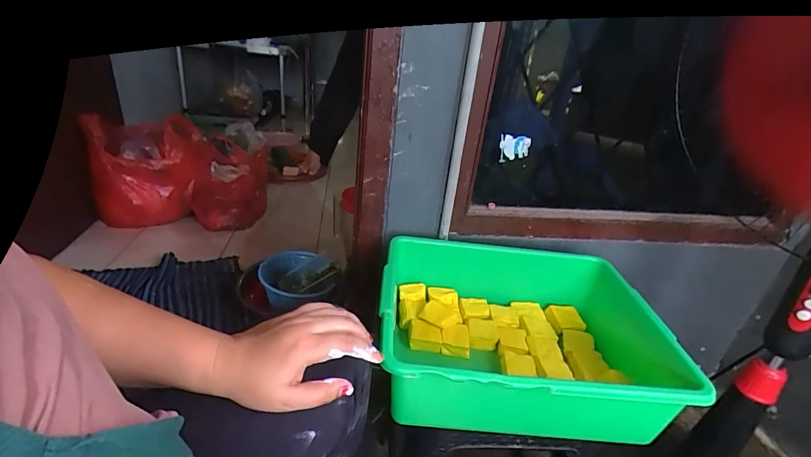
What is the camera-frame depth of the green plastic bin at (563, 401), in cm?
57.9
